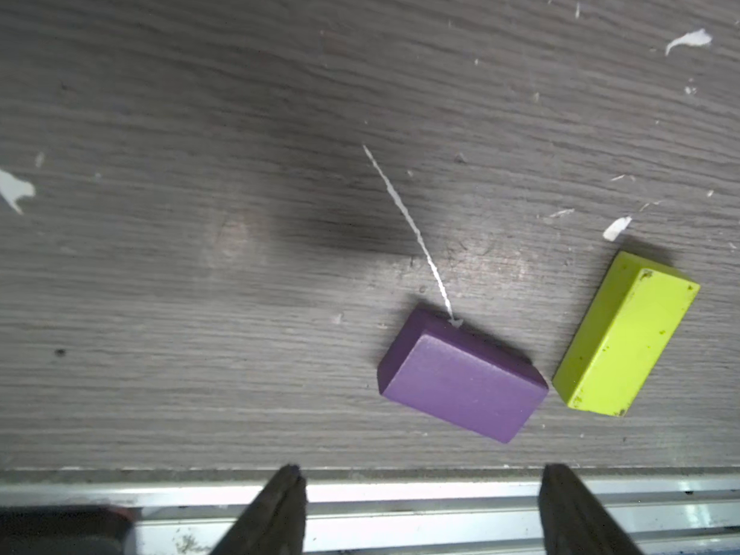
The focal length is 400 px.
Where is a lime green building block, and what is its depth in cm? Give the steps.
Location: (643, 299)
Opposite edges: (584, 410), (661, 265)
Span in pixels = √((661 - 584)² + (410 - 265)²) = 164 px
Actual span ≈ 6.1 cm
Depth = focal length × actual span / span in pixels = 400 × 6.1 / 164 = 14.9 cm
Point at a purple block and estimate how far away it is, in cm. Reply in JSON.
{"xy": [442, 372], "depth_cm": 14.2}
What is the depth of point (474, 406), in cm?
15.1
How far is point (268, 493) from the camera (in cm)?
8.3
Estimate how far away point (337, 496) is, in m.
0.173
